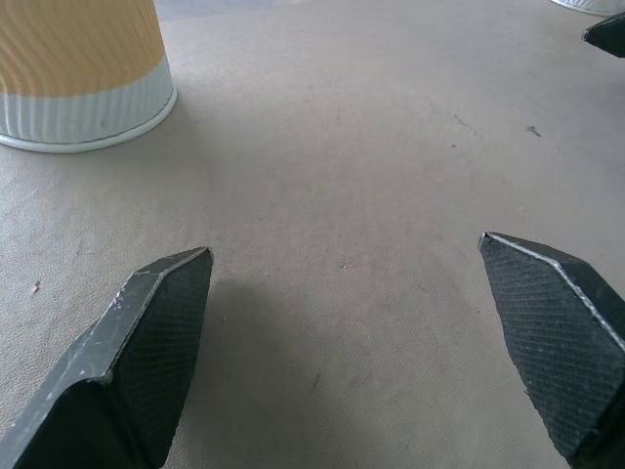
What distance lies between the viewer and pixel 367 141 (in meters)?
0.16

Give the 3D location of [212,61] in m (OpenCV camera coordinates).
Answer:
(-0.050, -0.088, 0.191)

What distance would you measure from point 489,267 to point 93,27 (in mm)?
130

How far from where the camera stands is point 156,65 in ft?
0.46

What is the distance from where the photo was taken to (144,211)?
119 millimetres

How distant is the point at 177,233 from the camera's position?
0.11 metres

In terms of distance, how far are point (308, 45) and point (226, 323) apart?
177 millimetres

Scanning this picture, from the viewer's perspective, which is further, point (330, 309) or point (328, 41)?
point (328, 41)

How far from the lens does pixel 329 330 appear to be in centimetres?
10.1

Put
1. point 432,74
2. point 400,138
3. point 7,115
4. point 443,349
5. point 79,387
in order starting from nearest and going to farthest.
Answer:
1. point 79,387
2. point 443,349
3. point 7,115
4. point 400,138
5. point 432,74

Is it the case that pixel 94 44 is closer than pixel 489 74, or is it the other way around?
pixel 94 44

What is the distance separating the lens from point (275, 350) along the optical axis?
95mm

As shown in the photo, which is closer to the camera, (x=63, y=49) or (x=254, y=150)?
(x=63, y=49)

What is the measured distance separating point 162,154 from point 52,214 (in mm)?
41

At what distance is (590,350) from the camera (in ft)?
0.20

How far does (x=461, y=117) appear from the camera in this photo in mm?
184

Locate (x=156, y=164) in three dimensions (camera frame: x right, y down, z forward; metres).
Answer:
(-0.054, -0.025, 0.134)

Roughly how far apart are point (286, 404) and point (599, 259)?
11.5 cm

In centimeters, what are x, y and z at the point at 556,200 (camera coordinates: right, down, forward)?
(9.5, -1.4, 14.9)

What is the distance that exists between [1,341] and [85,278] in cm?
2.2

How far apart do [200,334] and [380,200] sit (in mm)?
77

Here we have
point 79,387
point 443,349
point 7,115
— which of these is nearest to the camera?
point 79,387

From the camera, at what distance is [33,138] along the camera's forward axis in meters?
0.13
